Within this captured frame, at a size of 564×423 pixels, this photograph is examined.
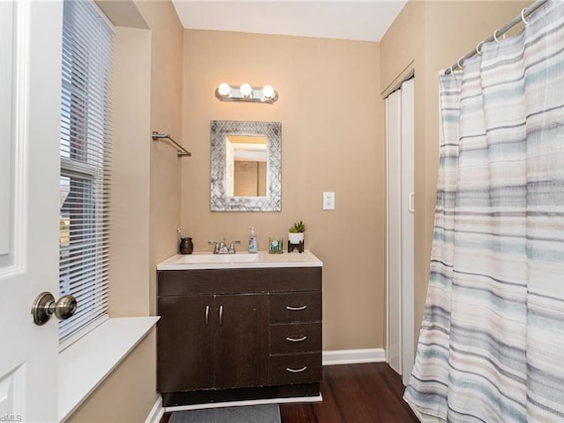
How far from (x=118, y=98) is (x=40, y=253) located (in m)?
1.16

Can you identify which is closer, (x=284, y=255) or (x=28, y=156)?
(x=28, y=156)

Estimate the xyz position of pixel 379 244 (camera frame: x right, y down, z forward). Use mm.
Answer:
(832, 282, 2330)

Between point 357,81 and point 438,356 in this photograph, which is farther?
point 357,81

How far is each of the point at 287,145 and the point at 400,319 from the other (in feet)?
5.29

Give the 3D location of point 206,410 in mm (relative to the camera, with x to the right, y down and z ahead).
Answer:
(-460, 1221, 1747)

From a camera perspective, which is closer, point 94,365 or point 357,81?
point 94,365

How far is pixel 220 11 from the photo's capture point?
2036 mm

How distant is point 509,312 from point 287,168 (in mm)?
1673

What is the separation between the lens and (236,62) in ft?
7.44

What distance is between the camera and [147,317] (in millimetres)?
1600

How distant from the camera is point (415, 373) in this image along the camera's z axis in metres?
1.51

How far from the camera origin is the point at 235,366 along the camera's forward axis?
173 cm

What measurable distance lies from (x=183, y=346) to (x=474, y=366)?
1.54 meters

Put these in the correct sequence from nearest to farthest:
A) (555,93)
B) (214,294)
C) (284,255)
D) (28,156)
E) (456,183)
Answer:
(28,156) < (555,93) < (456,183) < (214,294) < (284,255)

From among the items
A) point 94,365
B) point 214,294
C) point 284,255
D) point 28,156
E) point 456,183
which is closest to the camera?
point 28,156

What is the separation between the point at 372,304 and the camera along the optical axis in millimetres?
2328

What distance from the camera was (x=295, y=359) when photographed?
1.77m

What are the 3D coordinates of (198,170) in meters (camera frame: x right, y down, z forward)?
(-0.65, -0.32, 2.25)

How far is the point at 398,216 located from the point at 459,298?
93 centimetres

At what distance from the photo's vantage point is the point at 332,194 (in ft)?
7.60

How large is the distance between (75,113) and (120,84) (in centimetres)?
37

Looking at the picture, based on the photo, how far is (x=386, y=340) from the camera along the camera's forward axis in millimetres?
2273
